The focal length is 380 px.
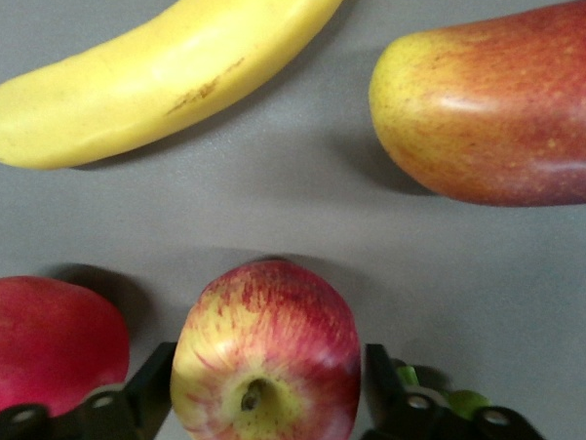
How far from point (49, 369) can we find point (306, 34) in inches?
5.83

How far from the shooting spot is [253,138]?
0.167m

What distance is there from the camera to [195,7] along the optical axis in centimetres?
12.5

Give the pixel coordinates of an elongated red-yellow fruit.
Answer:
[498,107]

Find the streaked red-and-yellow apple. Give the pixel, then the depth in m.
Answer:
(266, 359), 0.118 m

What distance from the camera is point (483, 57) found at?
0.110m

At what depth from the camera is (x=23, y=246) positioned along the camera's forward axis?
185 millimetres

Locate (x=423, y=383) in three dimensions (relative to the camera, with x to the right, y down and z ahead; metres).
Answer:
(0.064, 0.081, 0.183)

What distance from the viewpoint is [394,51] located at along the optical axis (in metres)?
0.124

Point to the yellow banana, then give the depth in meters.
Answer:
(165, 72), 0.128 meters

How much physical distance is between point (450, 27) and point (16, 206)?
0.201 m

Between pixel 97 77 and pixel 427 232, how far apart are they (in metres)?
0.145

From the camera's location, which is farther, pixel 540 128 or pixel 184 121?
pixel 184 121

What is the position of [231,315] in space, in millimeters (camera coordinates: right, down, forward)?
(-20, 31, 121)

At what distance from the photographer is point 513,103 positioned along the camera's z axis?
4.18 inches

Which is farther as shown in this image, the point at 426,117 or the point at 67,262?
the point at 67,262

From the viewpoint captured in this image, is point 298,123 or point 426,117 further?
point 298,123

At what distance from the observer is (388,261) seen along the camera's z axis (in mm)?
173

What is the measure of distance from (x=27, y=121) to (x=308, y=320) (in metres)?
0.124

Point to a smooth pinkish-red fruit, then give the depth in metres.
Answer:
(40, 345), 0.132 metres

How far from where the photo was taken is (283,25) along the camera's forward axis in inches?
4.92
